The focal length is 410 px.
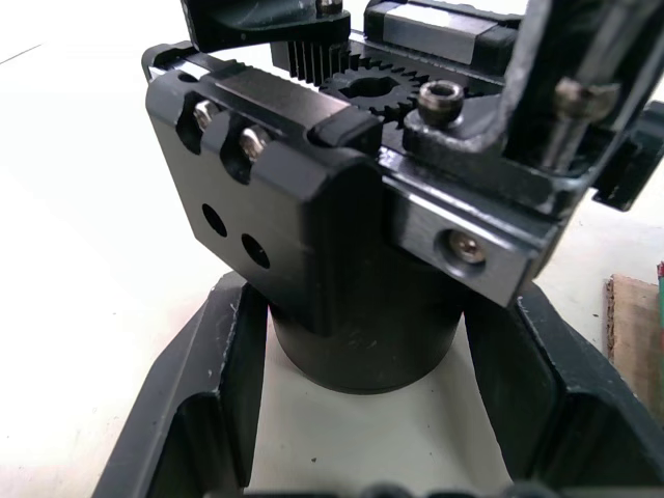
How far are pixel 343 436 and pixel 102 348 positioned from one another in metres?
0.06

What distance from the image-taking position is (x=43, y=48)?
23.2 centimetres

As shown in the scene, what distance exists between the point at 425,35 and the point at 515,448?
0.07m

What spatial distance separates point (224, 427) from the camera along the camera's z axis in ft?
0.20

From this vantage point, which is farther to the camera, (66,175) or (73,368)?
(66,175)

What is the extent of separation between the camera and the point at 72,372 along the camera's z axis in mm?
96

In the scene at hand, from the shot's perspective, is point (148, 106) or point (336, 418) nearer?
point (148, 106)

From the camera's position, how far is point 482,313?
0.08 m

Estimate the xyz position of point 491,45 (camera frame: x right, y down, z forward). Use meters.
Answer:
(0.024, -0.031, 0.062)

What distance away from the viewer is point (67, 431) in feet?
0.29

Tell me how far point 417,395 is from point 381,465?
17mm

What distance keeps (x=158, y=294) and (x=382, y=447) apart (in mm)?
69

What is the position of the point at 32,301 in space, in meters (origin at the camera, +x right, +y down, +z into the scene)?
(-0.082, 0.015, 0.110)

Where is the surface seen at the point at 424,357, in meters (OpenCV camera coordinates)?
(0.018, 0.022, 0.080)

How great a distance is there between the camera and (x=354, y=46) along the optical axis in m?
0.07

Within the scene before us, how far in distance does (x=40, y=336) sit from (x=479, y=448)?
10.8cm

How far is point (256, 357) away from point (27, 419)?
0.06m

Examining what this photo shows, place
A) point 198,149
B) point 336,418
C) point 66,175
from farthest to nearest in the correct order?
point 66,175, point 336,418, point 198,149

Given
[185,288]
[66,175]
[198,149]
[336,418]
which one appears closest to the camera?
[198,149]

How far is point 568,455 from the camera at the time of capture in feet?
0.20

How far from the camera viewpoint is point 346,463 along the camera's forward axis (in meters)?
0.08

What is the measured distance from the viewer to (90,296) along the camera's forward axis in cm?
11.0

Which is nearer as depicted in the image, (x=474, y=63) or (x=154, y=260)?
(x=474, y=63)
